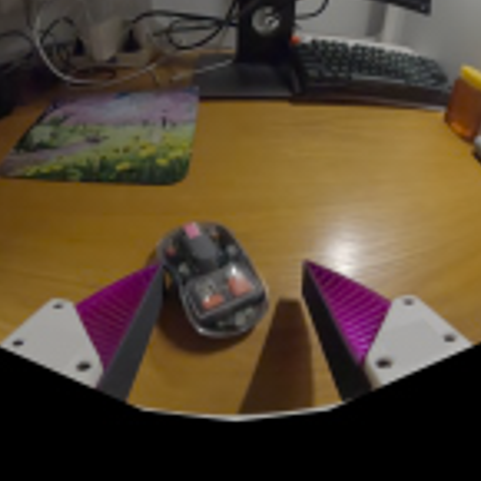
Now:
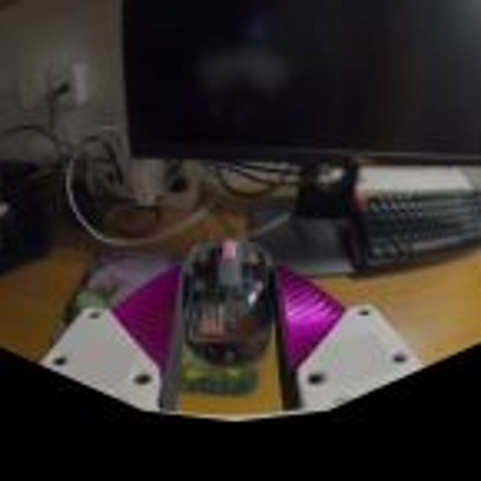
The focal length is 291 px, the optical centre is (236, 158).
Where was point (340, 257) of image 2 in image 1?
[279, 87]
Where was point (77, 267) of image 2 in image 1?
[35, 113]
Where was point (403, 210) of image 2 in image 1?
[340, 52]
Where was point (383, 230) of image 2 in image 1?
[319, 60]
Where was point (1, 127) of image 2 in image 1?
out of view
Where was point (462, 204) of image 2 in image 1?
[407, 61]
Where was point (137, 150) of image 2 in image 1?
out of view
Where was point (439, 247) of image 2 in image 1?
[382, 84]
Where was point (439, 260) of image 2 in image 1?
[388, 105]
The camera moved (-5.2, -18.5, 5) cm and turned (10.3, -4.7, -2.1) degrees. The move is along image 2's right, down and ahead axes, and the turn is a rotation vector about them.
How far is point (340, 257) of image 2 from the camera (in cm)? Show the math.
Same point in image 1: (279, 87)
Lens distortion: too large to triangulate
Estimated depth ≈ 41.6 cm
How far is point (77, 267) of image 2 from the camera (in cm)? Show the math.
Same point in image 1: (35, 113)
Lens distortion: too large to triangulate
Estimated depth ≈ 38.8 cm
